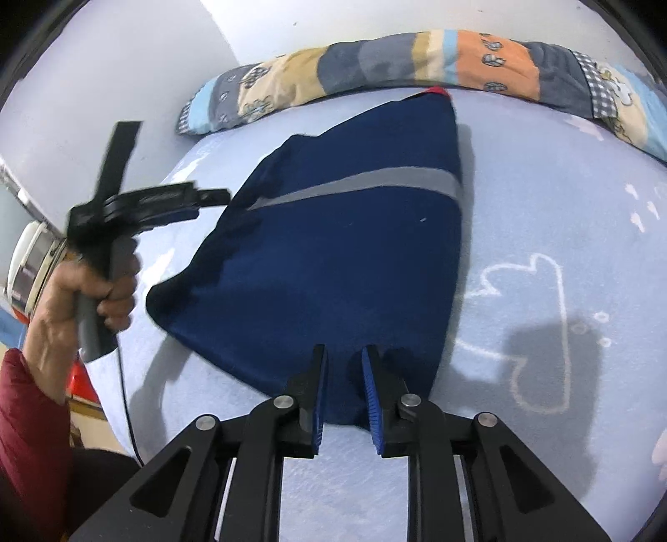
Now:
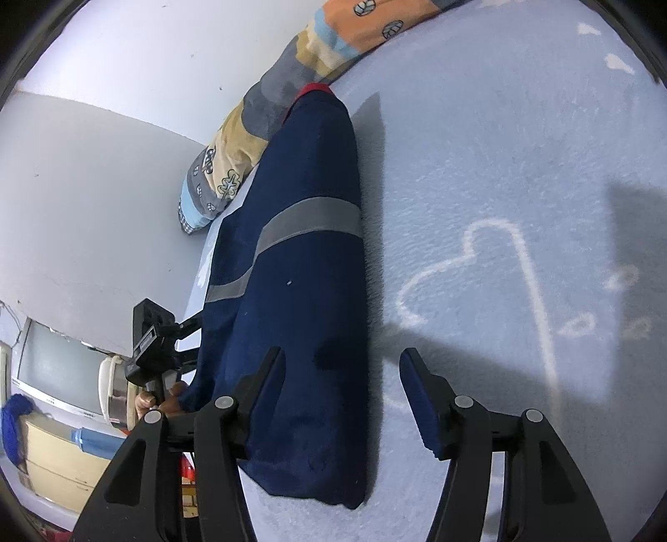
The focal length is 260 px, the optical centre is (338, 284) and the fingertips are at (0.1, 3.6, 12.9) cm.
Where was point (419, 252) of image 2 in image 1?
[500, 252]
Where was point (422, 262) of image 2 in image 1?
[502, 258]
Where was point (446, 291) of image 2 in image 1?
[515, 282]
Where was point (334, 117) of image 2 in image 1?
[453, 124]
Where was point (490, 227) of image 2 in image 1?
[545, 260]
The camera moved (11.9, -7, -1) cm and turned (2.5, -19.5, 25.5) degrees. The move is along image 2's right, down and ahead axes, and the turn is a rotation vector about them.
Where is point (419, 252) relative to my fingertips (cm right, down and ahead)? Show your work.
Same point in image 1: (500, 252)
Lens distortion: too large to triangulate
Estimated depth ≈ 14.6 cm
Right of the camera ≈ 4.7 cm
Down from the camera ≈ -1.9 cm
From the fingertips = (right, down, depth) − fingertips = (4.7, -1.9, 14.6) − (0.1, 3.6, 12.9) = (4.6, -5.5, 1.7) cm
Would closing now pinch that exact spot? no
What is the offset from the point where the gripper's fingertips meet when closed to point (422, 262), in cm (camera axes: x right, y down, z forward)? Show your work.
Same point in image 1: (502, 258)
Lens distortion: too large to triangulate
Estimated depth ≈ 14.3 cm
Right of the camera ≈ 4.8 cm
Down from the camera ≈ -1.3 cm
From the fingertips = (right, down, depth) − fingertips = (4.8, -1.3, 14.3) − (0.1, 3.6, 12.9) = (4.7, -4.9, 1.4) cm
Would closing now pinch that exact spot? no
